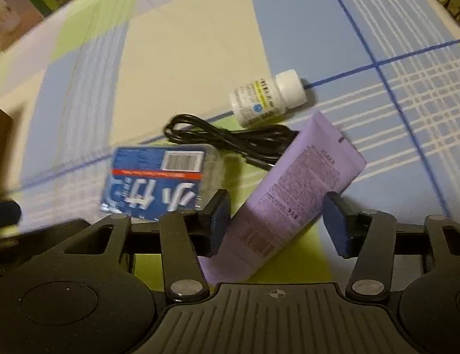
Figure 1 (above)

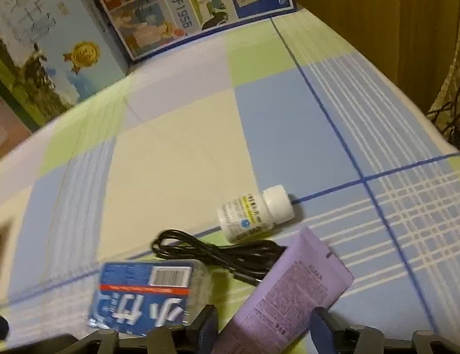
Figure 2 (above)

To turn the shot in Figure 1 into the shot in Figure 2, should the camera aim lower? no
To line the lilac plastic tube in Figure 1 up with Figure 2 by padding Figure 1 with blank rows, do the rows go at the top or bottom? top
